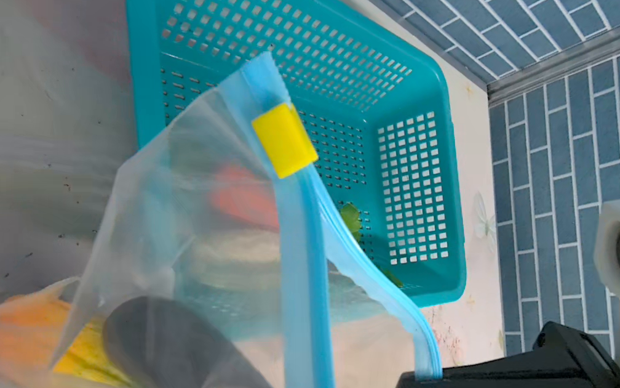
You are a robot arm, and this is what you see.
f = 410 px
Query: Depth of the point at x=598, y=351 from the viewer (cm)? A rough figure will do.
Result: 16 centimetres.
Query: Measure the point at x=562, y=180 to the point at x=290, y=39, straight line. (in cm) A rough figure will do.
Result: 61 centimetres.
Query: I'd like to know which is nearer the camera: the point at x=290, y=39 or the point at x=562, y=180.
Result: The point at x=290, y=39.
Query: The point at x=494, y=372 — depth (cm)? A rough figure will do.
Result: 15 centimetres.
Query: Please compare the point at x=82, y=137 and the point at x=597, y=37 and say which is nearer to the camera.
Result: The point at x=82, y=137.
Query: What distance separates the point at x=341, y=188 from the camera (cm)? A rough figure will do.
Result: 50 centimetres.
